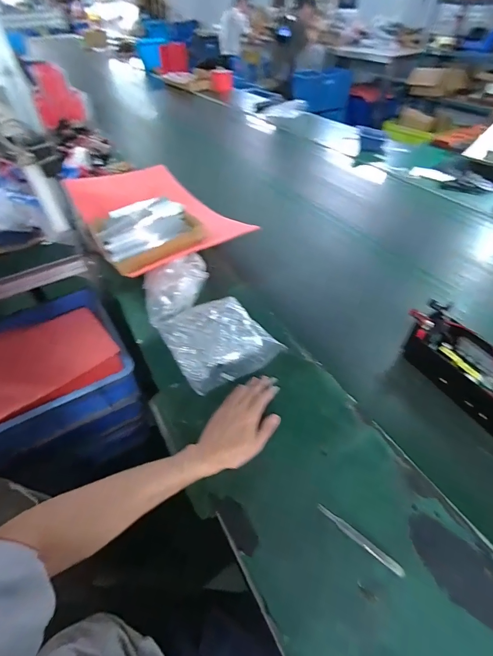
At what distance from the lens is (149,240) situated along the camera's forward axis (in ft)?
2.911

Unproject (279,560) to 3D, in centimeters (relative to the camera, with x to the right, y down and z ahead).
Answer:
(4.3, 30.1, 44.0)

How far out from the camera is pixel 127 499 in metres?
0.405

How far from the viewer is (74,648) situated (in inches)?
15.47

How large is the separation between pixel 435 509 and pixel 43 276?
106.2cm

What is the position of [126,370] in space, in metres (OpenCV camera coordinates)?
(-0.300, 0.107, 0.851)

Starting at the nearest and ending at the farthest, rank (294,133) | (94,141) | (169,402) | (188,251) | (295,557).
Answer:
(295,557)
(169,402)
(188,251)
(94,141)
(294,133)

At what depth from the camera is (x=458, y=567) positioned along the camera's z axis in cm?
41.9

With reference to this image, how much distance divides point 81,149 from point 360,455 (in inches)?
61.69

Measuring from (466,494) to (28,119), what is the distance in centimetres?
113.5

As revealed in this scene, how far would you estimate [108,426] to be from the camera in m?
0.891

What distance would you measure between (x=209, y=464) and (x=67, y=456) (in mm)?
550

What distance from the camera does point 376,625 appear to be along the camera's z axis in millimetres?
384

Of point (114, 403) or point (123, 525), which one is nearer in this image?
point (123, 525)

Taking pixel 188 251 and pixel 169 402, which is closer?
pixel 169 402

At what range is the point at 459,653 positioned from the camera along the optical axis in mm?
362

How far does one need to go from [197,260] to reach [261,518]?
593 mm

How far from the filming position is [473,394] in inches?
22.68

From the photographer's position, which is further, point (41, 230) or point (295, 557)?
point (41, 230)

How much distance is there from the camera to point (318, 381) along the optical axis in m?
0.609

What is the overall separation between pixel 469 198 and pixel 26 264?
144.2cm

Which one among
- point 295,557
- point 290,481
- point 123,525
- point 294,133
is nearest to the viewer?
point 123,525

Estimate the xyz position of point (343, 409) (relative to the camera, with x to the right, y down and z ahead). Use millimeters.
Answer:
(164, 138, 575)
